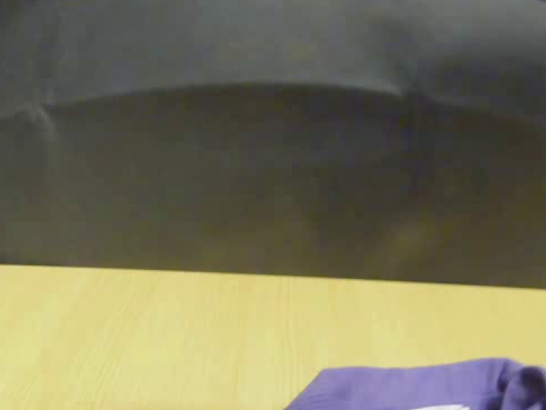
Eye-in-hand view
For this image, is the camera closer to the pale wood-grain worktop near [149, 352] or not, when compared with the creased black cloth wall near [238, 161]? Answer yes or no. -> Yes.
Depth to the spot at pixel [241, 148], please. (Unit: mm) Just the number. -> 319
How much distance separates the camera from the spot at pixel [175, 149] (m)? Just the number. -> 0.322
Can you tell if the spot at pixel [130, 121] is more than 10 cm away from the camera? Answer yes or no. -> Yes.
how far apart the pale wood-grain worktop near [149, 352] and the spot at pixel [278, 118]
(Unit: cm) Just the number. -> 24.5
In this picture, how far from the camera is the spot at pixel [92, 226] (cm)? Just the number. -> 35.4
